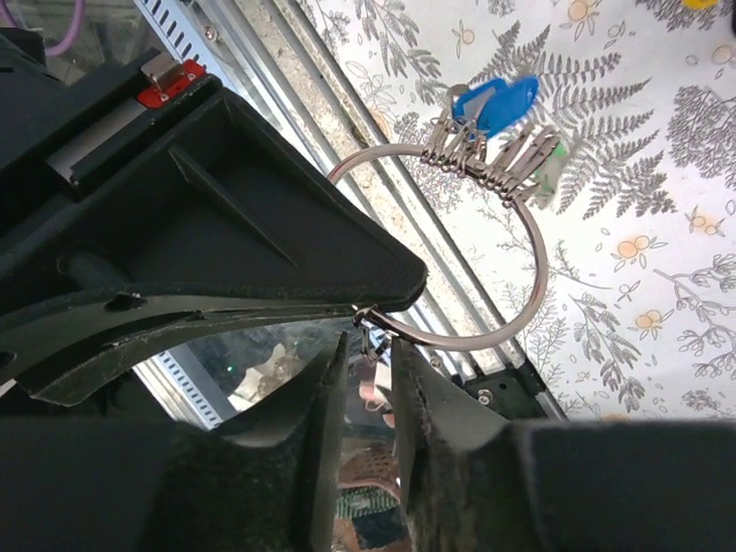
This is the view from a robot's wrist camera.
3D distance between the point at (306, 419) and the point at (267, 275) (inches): 2
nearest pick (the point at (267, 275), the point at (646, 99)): point at (267, 275)
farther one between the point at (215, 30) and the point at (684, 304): point at (215, 30)
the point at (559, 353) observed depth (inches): 14
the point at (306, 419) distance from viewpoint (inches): 3
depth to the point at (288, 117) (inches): 15
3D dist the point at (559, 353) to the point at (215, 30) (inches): 16
